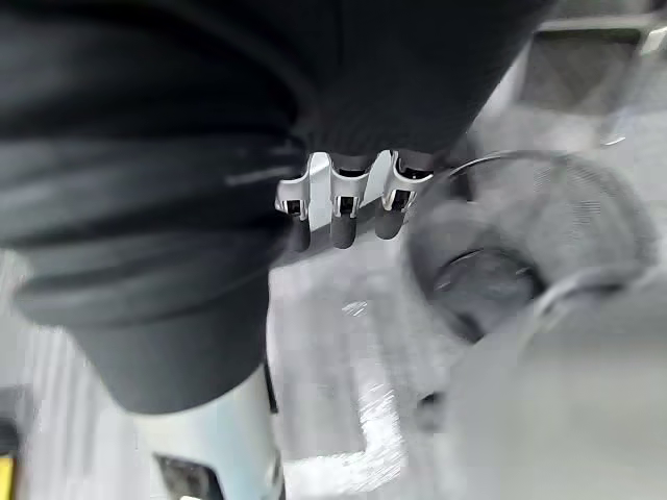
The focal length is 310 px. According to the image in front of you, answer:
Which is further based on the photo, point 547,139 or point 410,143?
point 547,139

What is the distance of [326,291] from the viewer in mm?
624

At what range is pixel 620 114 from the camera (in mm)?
516

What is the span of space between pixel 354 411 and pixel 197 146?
0.563 m

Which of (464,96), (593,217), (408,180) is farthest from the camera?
(593,217)

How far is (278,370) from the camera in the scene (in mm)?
611

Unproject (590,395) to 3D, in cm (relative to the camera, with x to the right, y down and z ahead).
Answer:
(14.4, 7.1, 16.8)

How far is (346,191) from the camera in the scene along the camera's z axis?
13.5cm

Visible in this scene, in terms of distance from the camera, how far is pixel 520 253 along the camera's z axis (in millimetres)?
513

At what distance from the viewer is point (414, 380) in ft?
1.688

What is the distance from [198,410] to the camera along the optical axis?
64mm

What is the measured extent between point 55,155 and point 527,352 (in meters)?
0.200

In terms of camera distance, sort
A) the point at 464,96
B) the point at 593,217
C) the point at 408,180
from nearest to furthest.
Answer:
1. the point at 464,96
2. the point at 408,180
3. the point at 593,217

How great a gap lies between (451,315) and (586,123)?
0.403 m

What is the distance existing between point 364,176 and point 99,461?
93.2 cm

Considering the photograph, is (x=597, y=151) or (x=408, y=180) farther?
(x=597, y=151)

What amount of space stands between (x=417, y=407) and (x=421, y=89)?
0.529 m

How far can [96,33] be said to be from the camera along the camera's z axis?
0.113 feet

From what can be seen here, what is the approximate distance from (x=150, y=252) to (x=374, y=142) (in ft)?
0.174

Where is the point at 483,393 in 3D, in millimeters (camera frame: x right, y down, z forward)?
(93, 76, 184)

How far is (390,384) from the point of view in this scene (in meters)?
0.527

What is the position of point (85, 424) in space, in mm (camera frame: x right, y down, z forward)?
(-584, 394, 762)

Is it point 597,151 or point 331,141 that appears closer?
point 331,141
